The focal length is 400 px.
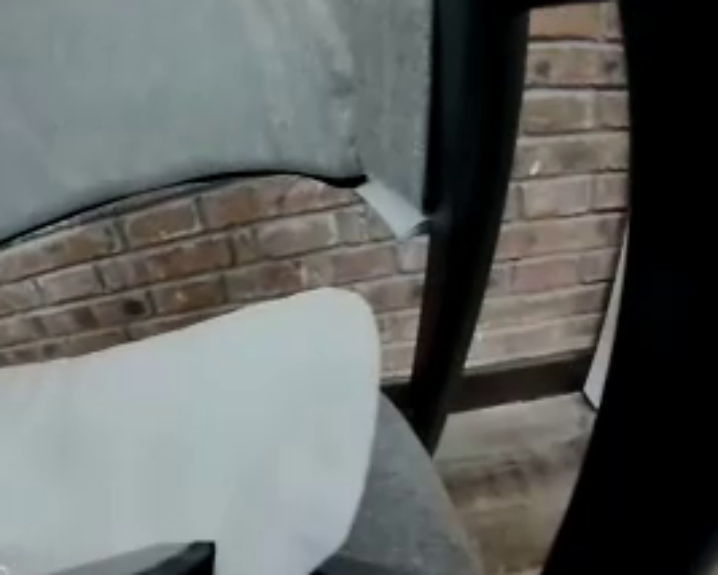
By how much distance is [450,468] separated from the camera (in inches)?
26.25

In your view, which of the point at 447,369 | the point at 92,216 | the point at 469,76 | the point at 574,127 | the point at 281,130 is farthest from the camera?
the point at 574,127

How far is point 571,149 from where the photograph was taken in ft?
1.832

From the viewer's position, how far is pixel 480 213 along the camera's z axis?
0.155 metres

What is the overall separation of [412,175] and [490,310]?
0.534 metres

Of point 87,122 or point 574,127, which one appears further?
point 574,127

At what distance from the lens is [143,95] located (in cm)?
26.0

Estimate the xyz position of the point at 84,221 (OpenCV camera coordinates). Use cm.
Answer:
(-37.4, -10.6, 48.5)

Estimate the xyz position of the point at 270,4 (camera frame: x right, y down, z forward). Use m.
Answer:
(-0.040, -0.161, 0.209)

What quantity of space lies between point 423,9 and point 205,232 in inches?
18.09

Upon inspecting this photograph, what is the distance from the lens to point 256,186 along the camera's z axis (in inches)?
20.23

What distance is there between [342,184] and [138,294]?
0.458 meters

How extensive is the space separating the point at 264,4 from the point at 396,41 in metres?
0.112

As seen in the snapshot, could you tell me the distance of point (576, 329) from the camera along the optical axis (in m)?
0.718

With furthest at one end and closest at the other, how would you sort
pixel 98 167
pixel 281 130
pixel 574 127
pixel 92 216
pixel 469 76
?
1. pixel 574 127
2. pixel 92 216
3. pixel 98 167
4. pixel 281 130
5. pixel 469 76

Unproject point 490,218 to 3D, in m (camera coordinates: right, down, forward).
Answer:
(0.048, -0.025, 0.155)

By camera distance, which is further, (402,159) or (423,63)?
(402,159)

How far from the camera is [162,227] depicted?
1.683 ft

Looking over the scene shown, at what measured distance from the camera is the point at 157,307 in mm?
571

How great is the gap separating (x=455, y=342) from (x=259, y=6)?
213 mm

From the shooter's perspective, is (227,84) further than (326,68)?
Yes

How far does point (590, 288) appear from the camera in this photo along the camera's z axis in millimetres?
677

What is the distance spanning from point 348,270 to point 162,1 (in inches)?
16.40
